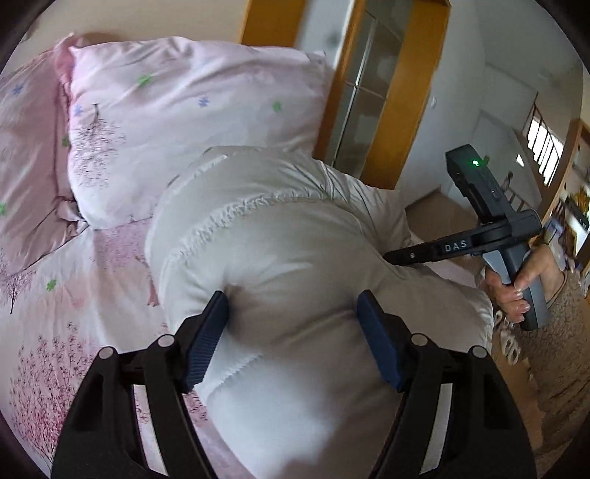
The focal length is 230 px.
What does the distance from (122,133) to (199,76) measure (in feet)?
0.482

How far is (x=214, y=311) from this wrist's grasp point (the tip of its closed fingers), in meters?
0.051

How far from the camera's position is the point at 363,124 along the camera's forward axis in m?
1.252

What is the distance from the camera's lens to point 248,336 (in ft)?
0.331

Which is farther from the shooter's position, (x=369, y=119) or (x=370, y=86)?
(x=369, y=119)

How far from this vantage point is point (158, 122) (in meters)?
0.267

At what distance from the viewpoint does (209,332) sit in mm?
86

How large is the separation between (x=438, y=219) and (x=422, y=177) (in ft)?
2.286

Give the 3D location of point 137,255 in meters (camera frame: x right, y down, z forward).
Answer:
(-0.238, 0.024, 0.284)

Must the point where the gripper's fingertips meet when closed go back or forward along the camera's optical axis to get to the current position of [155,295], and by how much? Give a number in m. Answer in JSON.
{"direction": "forward", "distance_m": 0.118}

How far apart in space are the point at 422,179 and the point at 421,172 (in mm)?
154

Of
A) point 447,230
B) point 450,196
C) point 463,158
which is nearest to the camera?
point 463,158

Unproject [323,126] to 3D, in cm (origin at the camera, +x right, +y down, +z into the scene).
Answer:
(9.8, -38.1, 68.7)

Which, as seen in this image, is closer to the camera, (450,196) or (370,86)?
(370,86)

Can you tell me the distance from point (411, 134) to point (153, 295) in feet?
4.892

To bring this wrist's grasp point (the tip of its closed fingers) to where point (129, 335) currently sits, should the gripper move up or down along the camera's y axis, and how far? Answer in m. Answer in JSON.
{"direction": "down", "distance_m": 0.077}

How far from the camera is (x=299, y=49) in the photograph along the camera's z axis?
17.76 inches

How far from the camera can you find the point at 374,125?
1.318 m

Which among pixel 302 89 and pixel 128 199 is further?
pixel 302 89

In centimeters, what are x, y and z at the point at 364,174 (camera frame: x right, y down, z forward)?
(51.6, -48.1, 154.6)

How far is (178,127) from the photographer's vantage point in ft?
0.937

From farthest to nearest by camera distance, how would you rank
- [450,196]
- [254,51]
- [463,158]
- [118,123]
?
[450,196]
[254,51]
[118,123]
[463,158]

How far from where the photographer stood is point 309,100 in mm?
409

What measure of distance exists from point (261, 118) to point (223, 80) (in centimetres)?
9.8

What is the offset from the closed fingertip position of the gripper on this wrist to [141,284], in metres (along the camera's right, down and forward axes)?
(-0.207, 0.025, 0.122)

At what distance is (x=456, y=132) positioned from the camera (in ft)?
5.607

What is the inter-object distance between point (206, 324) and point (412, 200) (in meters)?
2.213
